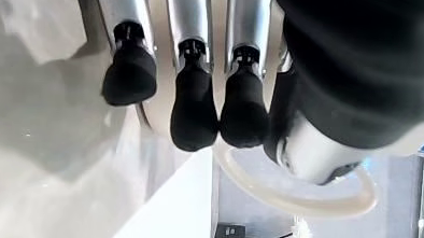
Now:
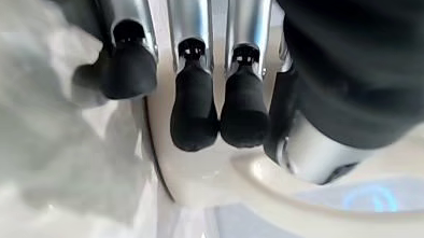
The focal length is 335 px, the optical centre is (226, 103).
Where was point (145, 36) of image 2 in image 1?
on the gripper
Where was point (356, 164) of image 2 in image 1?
on the gripper
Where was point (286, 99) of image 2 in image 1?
on the gripper
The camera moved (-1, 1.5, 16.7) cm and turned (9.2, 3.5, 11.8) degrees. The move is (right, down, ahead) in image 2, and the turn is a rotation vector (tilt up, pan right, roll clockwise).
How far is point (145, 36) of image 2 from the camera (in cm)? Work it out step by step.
In image 1: it moves with the camera, so can't triangulate
Depth ≈ 11.5 cm
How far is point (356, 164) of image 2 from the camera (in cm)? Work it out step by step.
In image 1: it moves with the camera, so can't triangulate
Depth ≈ 8.9 cm
